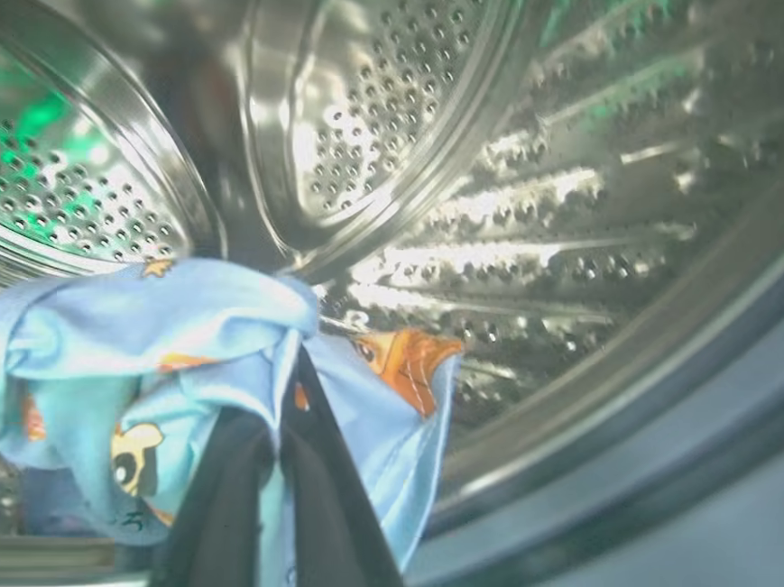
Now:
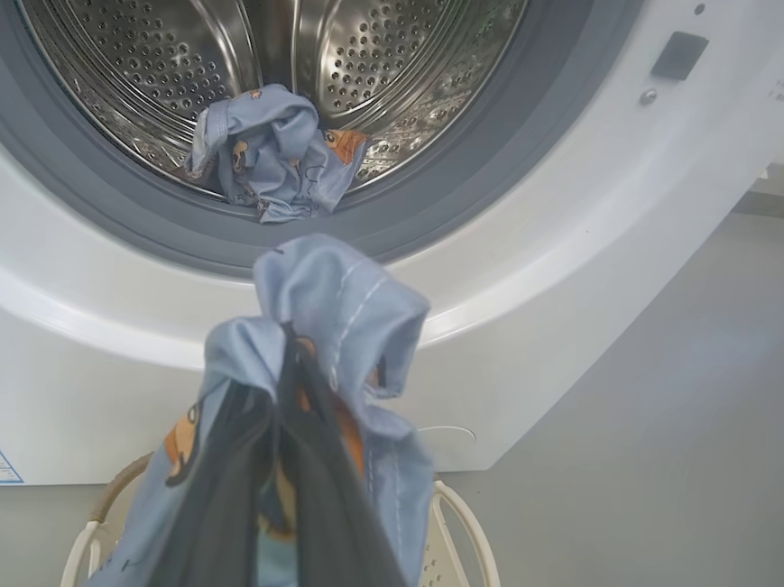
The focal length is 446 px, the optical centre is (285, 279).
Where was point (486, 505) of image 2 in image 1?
out of view
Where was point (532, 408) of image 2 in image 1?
out of view
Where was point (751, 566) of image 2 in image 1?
out of view
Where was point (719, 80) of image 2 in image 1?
out of view
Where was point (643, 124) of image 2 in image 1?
out of view
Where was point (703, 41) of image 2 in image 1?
out of view
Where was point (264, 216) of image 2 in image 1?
out of view
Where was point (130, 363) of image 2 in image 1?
out of view
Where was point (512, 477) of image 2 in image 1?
out of view
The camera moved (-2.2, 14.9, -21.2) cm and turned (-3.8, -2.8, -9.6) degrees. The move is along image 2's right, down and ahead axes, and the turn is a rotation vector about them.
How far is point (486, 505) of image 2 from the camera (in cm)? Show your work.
Same point in image 1: out of view, so can't triangulate
Estimated depth ≈ 47.4 cm
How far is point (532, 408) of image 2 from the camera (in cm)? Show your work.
Same point in image 1: out of view, so can't triangulate
Estimated depth ≈ 40.8 cm
